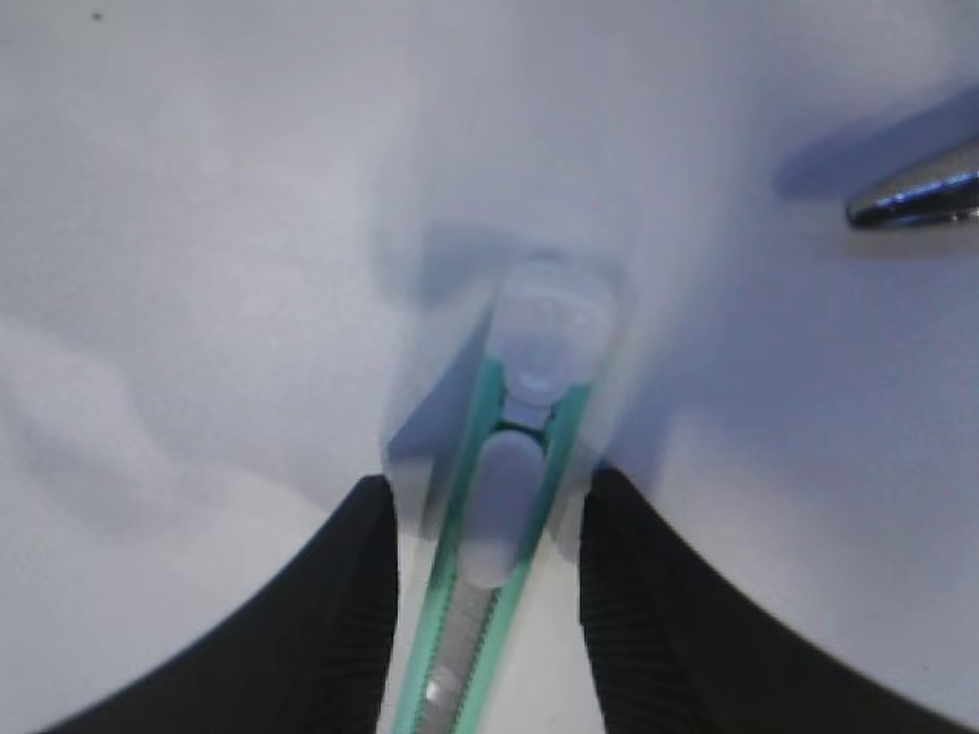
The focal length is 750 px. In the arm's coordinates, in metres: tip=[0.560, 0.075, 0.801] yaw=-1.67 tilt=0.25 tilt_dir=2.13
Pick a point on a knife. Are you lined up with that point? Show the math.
Knife: pixel (513, 459)
Spot straight below the gripper: (484, 495)
Error right in the picture ≈ 0.004 m
Error up in the picture ≈ 0.016 m
Picture right, in the arm's axes = (cos(yaw), sin(yaw)) = (cos(-1.67), sin(-1.67)) = (-0.099, -0.995)
Picture up, in the arm's axes = (-sin(yaw), cos(yaw)) = (0.995, -0.099)
Move = error right × picture right + error up × picture up = 0.004 × (-0.099, -0.995) + 0.016 × (0.995, -0.099) = (0.016, -0.006) m
Goal = tip + move = (0.560, 0.075) + (0.016, -0.006) = (0.576, 0.069) m
Length of the move = √(0.016² + (-0.006)²) = 0.017 m
Lined up (within 0.02 m)? 0.017 < 0.02, so yes
